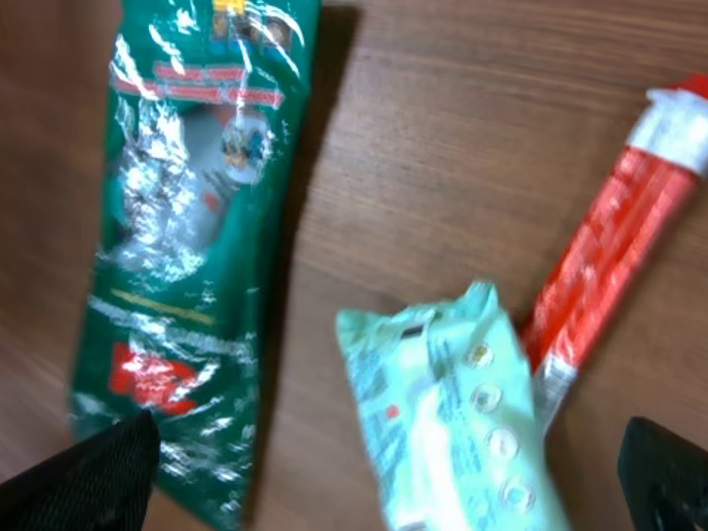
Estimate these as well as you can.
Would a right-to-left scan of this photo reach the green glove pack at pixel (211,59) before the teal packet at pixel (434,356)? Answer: no
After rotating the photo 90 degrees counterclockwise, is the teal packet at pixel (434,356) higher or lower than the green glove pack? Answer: higher
